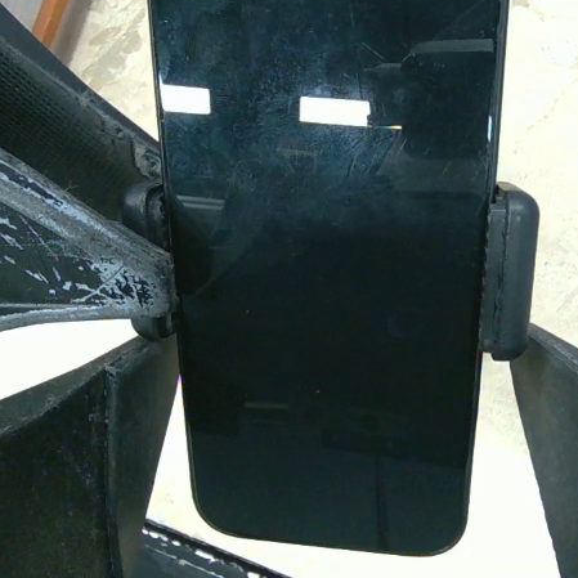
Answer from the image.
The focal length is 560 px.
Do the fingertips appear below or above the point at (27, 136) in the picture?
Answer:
Below
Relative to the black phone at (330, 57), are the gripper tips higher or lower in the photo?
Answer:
Lower
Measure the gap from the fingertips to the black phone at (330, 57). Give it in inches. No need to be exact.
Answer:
Roughly 3 in
